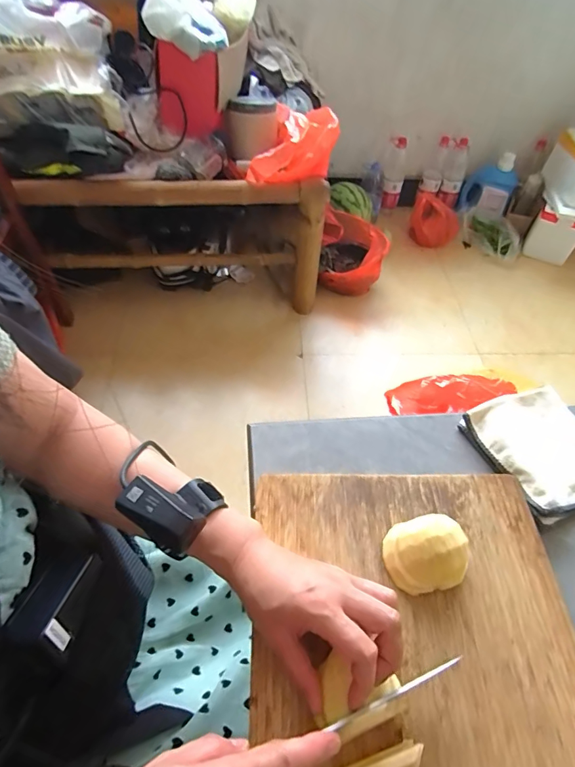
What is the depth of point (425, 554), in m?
0.363
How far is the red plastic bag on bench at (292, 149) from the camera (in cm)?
111.7
